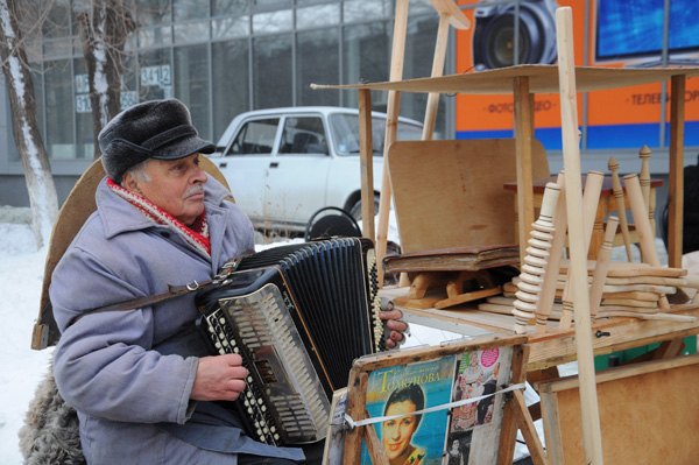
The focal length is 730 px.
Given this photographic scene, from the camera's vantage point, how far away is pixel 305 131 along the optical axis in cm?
861

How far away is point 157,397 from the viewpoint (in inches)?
74.5

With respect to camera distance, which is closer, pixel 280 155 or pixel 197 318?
pixel 197 318

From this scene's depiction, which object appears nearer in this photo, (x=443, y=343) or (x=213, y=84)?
(x=443, y=343)

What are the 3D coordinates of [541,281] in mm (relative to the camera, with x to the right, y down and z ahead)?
(543, 139, 2082)

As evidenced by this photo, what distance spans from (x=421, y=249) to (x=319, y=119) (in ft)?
18.3

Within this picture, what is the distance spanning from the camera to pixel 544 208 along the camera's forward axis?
2047 millimetres

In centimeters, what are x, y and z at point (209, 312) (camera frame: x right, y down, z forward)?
(-36, 21, 190)

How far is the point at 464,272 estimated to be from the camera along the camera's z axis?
2.69m

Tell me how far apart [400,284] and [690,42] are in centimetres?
733

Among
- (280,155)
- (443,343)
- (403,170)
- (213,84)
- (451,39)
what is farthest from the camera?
(213,84)

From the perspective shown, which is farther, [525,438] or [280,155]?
[280,155]

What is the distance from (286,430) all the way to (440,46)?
6.31 feet

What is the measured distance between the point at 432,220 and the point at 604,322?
3.06 ft

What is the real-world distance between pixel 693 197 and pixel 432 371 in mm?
3526

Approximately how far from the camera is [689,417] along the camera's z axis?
269 centimetres

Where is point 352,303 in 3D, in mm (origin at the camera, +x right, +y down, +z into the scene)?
(9, 213, 2199)

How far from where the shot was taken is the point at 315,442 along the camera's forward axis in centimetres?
208

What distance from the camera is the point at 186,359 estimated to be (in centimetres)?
195

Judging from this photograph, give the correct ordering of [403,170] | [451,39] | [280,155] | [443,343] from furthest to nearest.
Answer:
[451,39], [280,155], [403,170], [443,343]

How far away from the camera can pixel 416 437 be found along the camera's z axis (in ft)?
5.86

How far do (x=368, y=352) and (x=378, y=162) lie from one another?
5632mm

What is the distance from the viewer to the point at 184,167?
220cm
